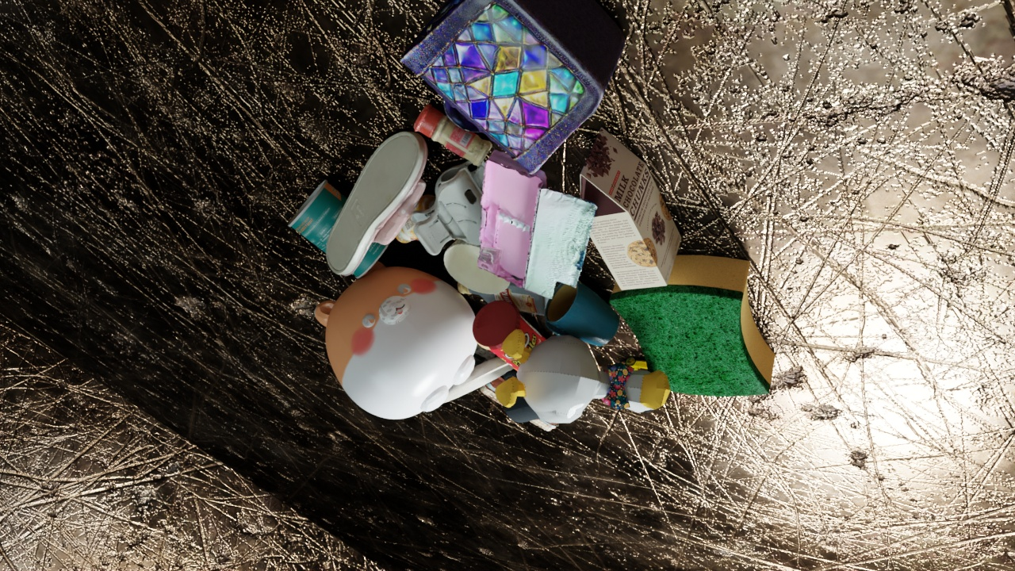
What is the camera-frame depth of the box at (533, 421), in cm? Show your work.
Edge pixels: (493, 380), (550, 431)
Physical size across the view ≈ 16.1 cm
Apparent size = √((550 − 493)² + (431 − 380)²) = 76 px
Focal length ≈ 730 px
Depth = focal length × physical size / apparent size = 730 × 16.1 / 76 = 154.6 cm
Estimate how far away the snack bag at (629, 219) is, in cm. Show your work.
Edge pixels: (595, 137), (665, 286)
Physical size across the view ≈ 21.9 cm
Apparent size = √((665 − 595)² + (286 − 137)²) = 165 px
Depth = focal length × physical size / apparent size = 730 × 21.9 / 165 = 96.9 cm
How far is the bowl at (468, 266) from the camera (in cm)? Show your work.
Edge pixels: (453, 243), (498, 294)
Physical size across the view ≈ 11.0 cm
Apparent size = √((498 − 453)² + (294 − 243)²) = 68 px
Depth = focal length × physical size / apparent size = 730 × 11.0 / 68 = 118.1 cm
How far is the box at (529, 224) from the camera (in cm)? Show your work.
Edge pixels: (480, 201), (585, 252)
Physical size across the view ≈ 16.2 cm
Apparent size = √((585 − 480)² + (252 − 201)²) = 117 px
Depth = focal length × physical size / apparent size = 730 × 16.2 / 117 = 101.1 cm
